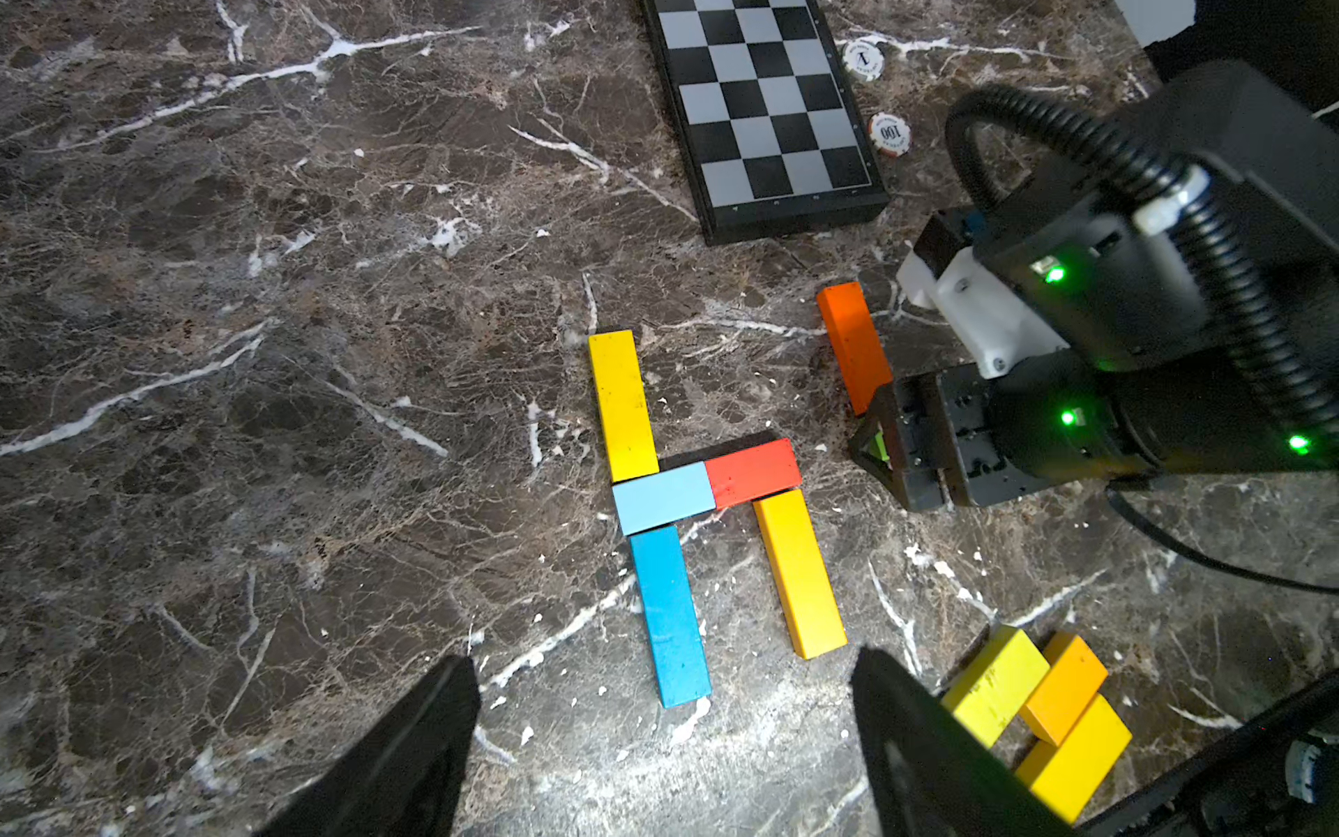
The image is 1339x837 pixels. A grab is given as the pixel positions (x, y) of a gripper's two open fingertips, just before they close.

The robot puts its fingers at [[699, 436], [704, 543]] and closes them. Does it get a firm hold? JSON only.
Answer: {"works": true}

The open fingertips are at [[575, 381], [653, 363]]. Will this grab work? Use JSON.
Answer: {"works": false, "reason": "off_balance"}

